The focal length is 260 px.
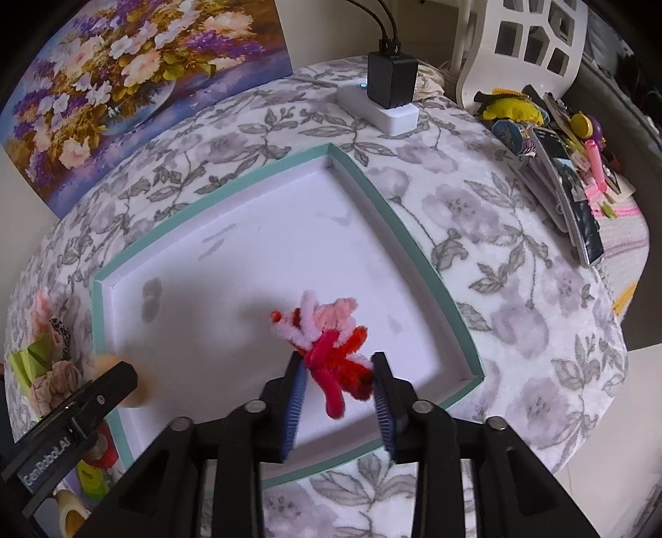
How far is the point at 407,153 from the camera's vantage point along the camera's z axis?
0.768ft

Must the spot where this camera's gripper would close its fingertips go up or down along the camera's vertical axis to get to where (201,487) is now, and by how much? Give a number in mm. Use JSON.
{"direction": "down", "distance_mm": 23}

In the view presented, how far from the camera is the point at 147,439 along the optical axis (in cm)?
15.1

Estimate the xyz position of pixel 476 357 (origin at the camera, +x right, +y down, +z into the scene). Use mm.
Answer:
(88, 41, 137)

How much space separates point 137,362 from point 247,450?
0.200 m

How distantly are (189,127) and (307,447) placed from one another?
1.485 feet

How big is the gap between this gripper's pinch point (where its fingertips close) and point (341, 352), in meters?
0.026

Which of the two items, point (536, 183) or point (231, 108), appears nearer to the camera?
point (536, 183)

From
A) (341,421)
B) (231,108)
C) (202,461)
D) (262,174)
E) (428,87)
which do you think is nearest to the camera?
(202,461)

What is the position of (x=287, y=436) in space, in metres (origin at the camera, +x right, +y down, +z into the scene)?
(-0.015, 0.045, 0.069)

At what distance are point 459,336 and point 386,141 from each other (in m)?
0.218

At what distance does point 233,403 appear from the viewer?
161mm

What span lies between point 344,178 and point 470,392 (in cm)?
19.8

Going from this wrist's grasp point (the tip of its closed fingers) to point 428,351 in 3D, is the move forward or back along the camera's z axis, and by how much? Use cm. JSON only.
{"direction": "forward", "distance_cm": 3.6}

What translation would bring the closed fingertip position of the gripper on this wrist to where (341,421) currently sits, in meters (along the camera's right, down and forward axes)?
(0.003, 0.050, 0.025)

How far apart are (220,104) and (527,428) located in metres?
0.580

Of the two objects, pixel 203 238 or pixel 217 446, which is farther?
pixel 203 238

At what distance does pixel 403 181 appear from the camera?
0.722 ft

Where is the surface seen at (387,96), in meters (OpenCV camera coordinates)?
(0.056, -0.207, 0.208)

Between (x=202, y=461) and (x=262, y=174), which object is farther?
(x=262, y=174)

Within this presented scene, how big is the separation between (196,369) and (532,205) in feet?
1.184

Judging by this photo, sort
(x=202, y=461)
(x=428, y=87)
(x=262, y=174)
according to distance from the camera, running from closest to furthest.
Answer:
(x=202, y=461) < (x=262, y=174) < (x=428, y=87)

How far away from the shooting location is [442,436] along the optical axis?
6.1 centimetres

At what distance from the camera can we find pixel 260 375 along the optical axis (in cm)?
16.8

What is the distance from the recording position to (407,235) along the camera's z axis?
16.9 centimetres

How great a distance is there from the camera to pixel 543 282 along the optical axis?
0.577 ft

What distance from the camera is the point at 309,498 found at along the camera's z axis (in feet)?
0.445
